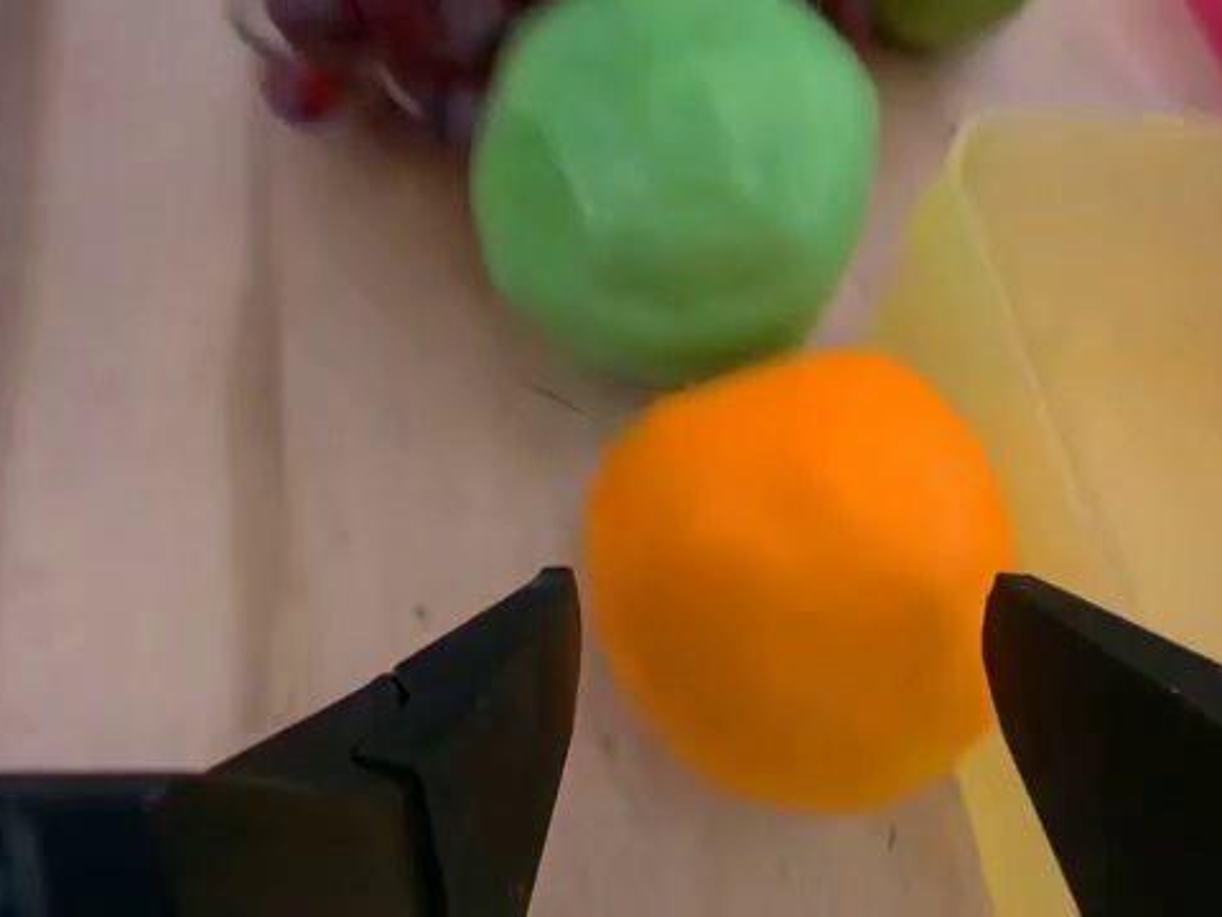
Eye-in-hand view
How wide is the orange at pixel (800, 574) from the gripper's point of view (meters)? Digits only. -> 0.063
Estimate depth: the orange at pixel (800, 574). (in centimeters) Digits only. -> 10.8
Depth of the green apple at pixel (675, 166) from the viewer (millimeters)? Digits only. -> 129
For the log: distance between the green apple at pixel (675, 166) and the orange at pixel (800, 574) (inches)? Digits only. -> 2.6
